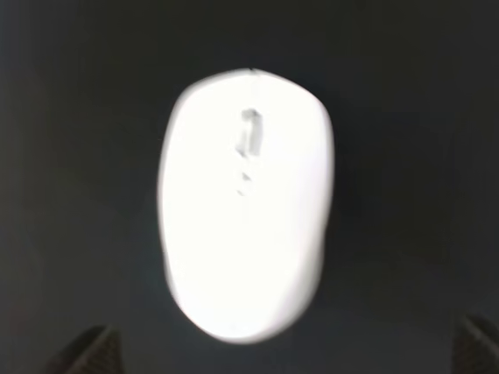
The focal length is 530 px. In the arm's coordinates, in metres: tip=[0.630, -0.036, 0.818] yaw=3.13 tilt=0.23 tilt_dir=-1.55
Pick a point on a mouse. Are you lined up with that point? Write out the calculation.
Mouse: pixel (245, 183)
Going straight down, the gripper lands at: (281, 255)
Gap right in the picture ~ -0.013 m
Gap up in the picture ~ 0.029 m
Picture right, in the arm's axes = (cos(yaw), sin(yaw)) = (cos(3.13), sin(3.13)) = (-1.000, 0.012)
Picture up, in the arm's axes = (-sin(yaw), cos(yaw)) = (-0.012, -1.000)
Move = gap right * picture right + gap up * picture up = -0.013 * (-1.000, 0.012) + 0.029 * (-0.012, -1.000) = (0.013, -0.029) m
New position = tip + move = (0.630, -0.036) + (0.013, -0.029) = (0.643, -0.065) m
Distance to move = sqrt(0.013**2 + (-0.029)**2) = 0.032 m
Lined up (within 0.02 m)? 0.032 >= 0.02, so no
